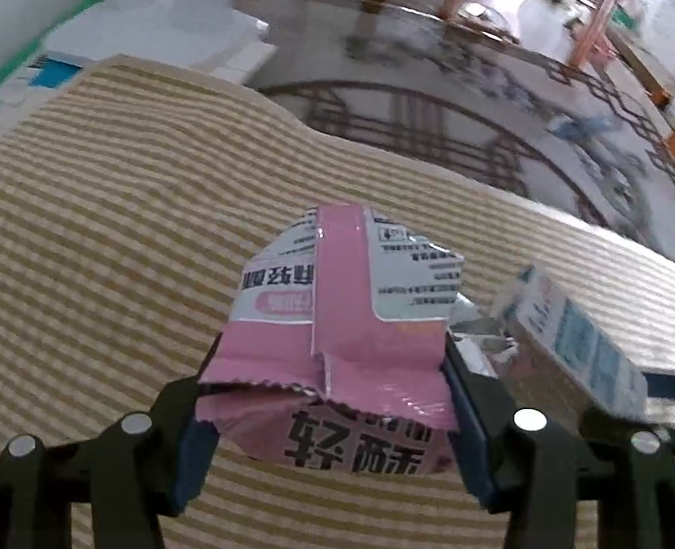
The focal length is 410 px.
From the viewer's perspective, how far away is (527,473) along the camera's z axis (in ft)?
0.22

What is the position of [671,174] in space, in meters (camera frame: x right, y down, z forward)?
(0.485, -0.130, 0.439)

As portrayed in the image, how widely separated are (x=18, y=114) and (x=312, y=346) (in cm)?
31.5

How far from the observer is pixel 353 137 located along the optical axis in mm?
326

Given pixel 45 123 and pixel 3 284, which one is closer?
pixel 3 284

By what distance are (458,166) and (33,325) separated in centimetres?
33.3

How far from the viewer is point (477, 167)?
0.34 metres

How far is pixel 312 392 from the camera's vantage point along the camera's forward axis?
90 millimetres

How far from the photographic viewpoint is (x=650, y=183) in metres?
0.41

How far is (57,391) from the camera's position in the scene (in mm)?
176

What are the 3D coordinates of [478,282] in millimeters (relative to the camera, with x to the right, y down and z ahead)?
(95, 7, 268)

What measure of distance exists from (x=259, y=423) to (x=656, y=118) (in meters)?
2.89

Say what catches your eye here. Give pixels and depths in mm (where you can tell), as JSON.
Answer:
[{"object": "striped beige mat", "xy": [103, 218], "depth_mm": 208}, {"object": "carton", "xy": [574, 346]}]

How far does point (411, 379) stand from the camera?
3.89 inches

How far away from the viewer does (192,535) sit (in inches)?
6.31

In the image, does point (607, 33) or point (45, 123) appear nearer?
point (45, 123)

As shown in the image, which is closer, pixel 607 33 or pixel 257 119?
pixel 257 119

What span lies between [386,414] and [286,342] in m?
0.03
